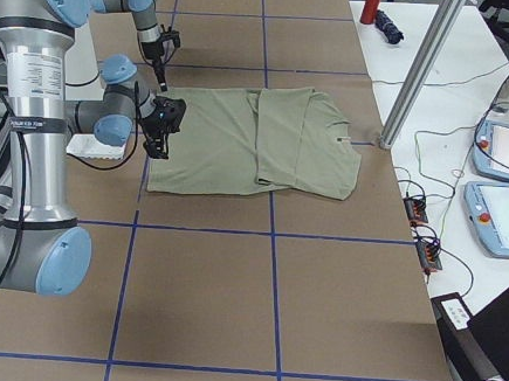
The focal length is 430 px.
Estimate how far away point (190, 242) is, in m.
1.220
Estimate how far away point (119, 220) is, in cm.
126.4
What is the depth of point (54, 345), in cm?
104.4
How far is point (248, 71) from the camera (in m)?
1.690
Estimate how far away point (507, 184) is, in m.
1.450
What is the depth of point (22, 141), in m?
0.654
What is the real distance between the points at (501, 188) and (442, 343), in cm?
71.4
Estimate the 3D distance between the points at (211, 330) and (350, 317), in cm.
35.4
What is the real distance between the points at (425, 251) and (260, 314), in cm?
57.8
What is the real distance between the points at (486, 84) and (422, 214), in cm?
88.1
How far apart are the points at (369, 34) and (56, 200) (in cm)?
194.4
